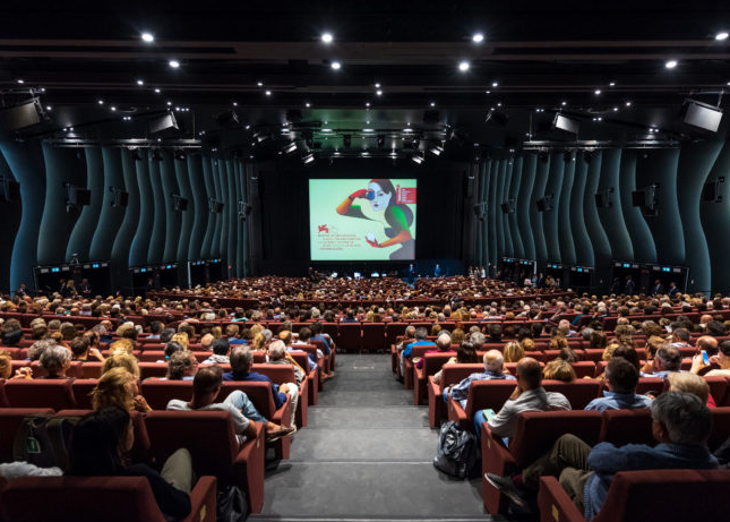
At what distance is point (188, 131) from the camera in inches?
626

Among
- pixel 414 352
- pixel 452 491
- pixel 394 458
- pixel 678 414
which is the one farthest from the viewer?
pixel 414 352

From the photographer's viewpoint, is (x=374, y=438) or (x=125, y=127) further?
(x=125, y=127)

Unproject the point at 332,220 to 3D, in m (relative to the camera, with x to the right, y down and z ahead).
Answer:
(-2.35, -2.92, 28.02)

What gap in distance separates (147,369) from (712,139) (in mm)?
18011

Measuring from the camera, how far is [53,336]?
5083 mm

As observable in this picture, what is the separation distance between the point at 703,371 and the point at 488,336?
277 cm

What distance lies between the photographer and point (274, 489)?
333 centimetres

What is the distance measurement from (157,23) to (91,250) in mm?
14354

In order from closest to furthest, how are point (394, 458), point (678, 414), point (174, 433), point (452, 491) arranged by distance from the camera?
1. point (678, 414)
2. point (174, 433)
3. point (452, 491)
4. point (394, 458)

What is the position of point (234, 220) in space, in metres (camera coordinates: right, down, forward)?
(-9.33, -2.92, 27.96)

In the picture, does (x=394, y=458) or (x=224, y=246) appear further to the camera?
(x=224, y=246)

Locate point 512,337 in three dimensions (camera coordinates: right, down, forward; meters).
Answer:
(2.56, 1.34, 6.78)

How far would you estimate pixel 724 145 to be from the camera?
13.6 metres

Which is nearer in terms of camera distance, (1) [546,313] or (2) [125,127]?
(1) [546,313]

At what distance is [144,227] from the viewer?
1956 cm

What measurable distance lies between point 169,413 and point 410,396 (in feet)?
13.1

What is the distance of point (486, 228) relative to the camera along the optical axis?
95.6ft

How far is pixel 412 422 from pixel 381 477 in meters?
1.42

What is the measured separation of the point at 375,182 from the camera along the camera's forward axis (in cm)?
2787

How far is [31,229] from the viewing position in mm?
14511

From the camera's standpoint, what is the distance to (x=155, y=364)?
426 cm

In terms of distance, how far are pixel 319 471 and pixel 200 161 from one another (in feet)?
77.1
